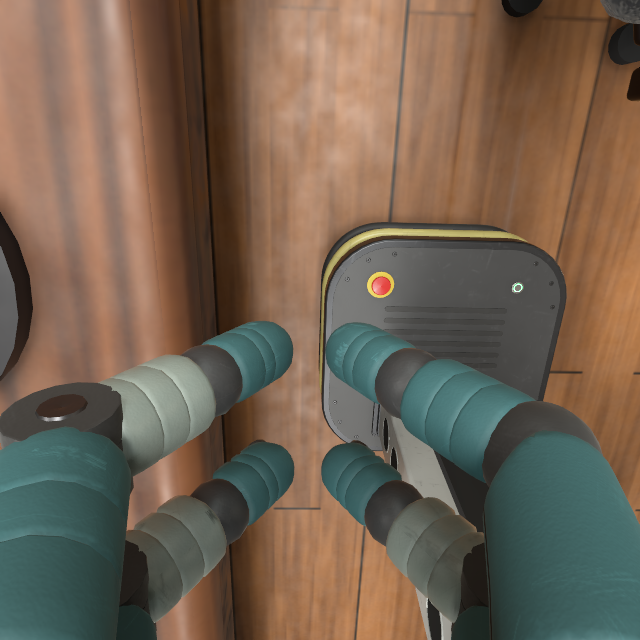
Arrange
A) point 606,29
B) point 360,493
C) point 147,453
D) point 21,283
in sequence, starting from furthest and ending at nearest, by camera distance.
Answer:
point 606,29 → point 21,283 → point 360,493 → point 147,453

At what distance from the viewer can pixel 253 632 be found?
4.842 feet

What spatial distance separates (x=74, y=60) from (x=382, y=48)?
2.638 feet

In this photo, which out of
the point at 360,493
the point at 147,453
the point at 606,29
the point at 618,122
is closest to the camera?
the point at 147,453

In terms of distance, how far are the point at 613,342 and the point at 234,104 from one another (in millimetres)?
1038

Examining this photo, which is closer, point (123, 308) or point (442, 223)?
point (123, 308)

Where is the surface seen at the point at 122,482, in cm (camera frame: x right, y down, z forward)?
(-2.9, 2.4, 6.6)

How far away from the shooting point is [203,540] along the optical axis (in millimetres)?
100

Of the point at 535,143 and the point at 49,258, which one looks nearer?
the point at 49,258

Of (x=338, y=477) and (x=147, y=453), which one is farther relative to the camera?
(x=338, y=477)

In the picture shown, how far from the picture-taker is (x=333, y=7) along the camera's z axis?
0.857 m

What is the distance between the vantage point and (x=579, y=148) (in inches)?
37.74

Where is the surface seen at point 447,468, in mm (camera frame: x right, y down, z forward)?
(180, 210, 647)

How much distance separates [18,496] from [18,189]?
25.0 cm

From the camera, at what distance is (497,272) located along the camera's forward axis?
31.40 inches

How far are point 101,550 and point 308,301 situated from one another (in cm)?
101.7

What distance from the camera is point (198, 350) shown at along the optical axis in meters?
0.097

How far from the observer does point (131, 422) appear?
77mm

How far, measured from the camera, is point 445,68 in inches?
35.38

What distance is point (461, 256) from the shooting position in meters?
0.786

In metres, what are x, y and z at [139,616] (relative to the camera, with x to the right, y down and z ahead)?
(-0.033, 0.053, 0.083)

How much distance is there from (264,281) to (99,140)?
2.651 feet

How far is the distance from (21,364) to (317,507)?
1140mm
